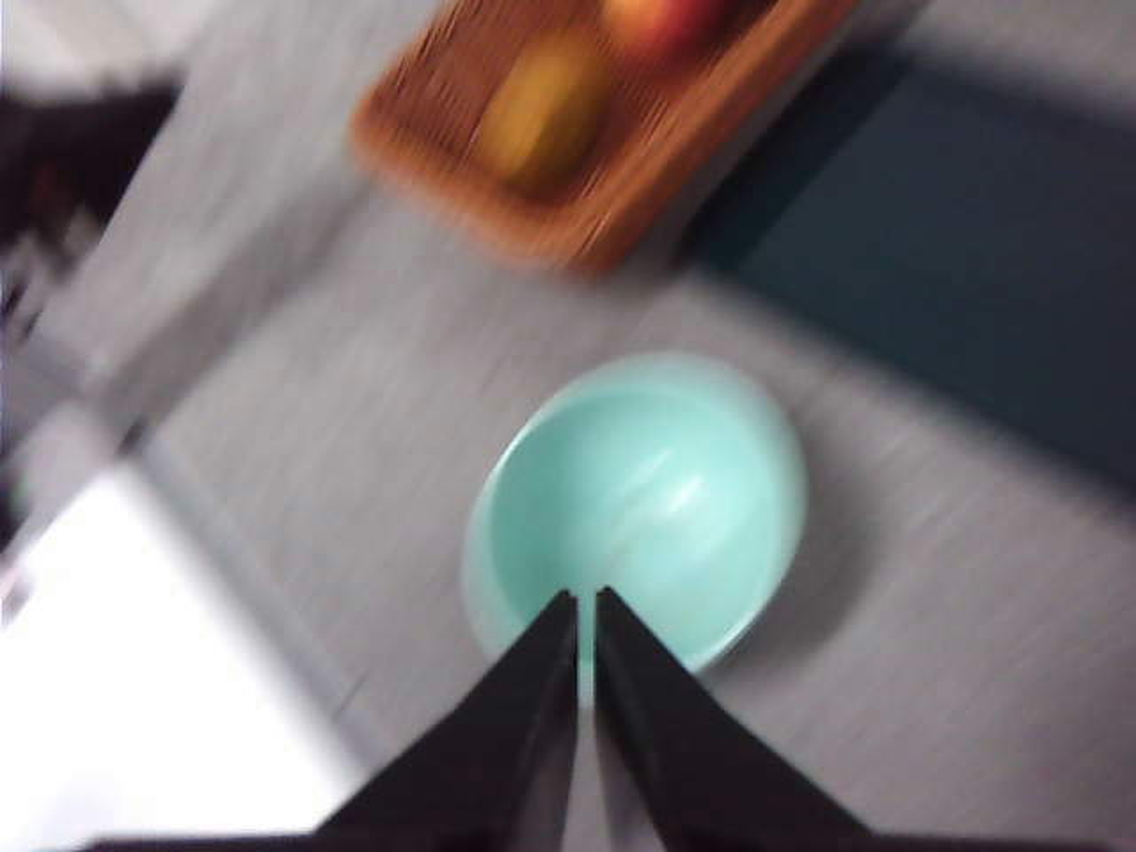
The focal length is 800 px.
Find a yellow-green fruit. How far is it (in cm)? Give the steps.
Pixel: (542, 123)
Edges: (502, 81), (593, 140)
Apparent span = sqrt((593 - 502)^2 + (140 - 81)^2) = 108 px
True span: about 5.5 cm
Distance from the camera = focal length * true span / apparent span = 800 * 5.5 / 108 = 40.7 cm
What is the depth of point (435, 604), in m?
0.362
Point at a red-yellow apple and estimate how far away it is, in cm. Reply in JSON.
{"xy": [648, 27], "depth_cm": 41.9}
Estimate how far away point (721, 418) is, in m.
0.307
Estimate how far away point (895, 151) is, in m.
0.393
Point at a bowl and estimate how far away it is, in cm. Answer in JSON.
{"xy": [652, 483], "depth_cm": 34.8}
